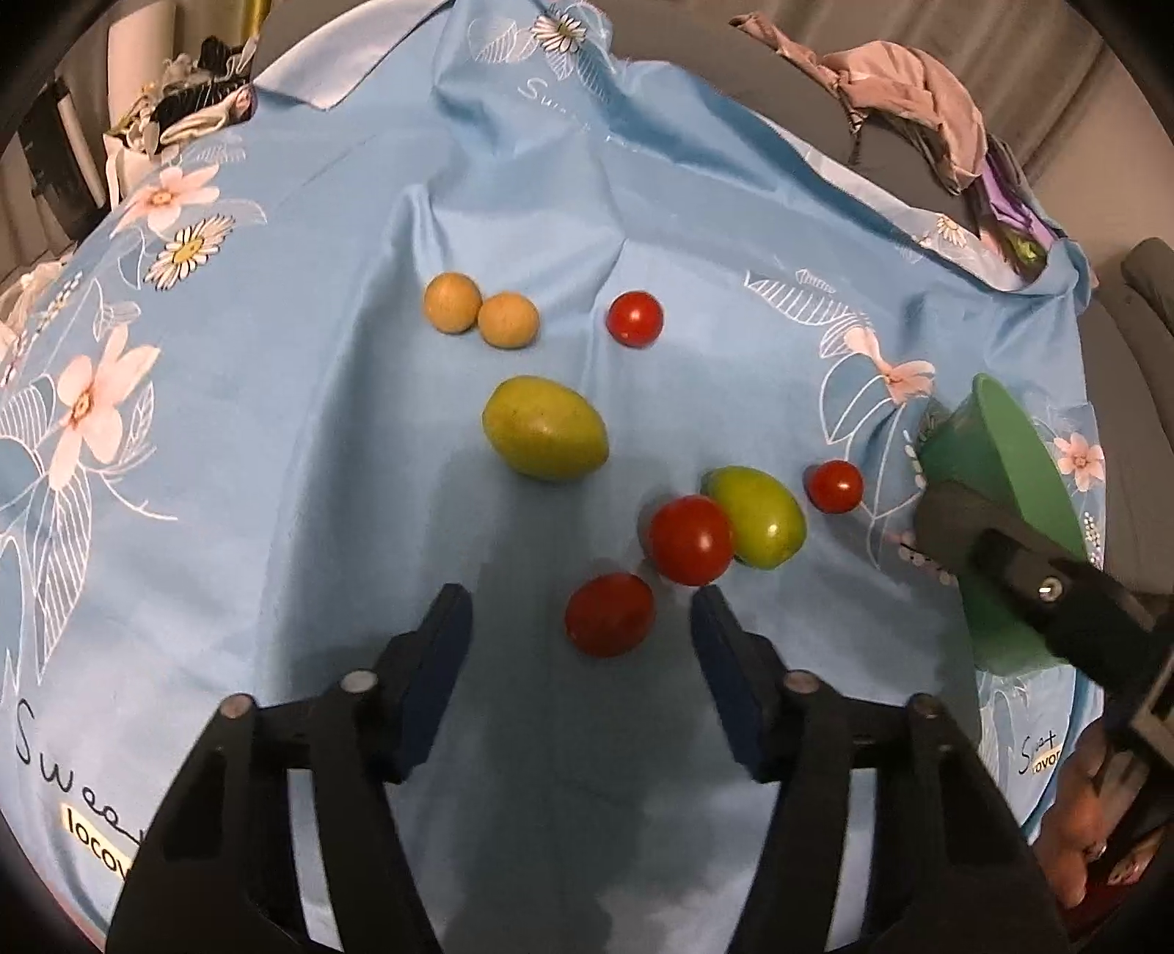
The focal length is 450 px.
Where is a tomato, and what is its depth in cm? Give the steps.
Position in the image: (609, 617)
Edge pixels: (566, 627), (653, 603)
Apparent size = sqrt((653 - 566)^2 + (627 - 603)^2) = 90 px
Real size ≈ 2.8 cm
Distance from the camera = focal length * real size / apparent size = 450 * 2.8 / 90 = 14.0 cm
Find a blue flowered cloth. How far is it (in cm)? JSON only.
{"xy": [250, 465], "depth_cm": 13.3}
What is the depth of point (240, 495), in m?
0.127
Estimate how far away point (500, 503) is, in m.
0.158
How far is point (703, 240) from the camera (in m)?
0.287
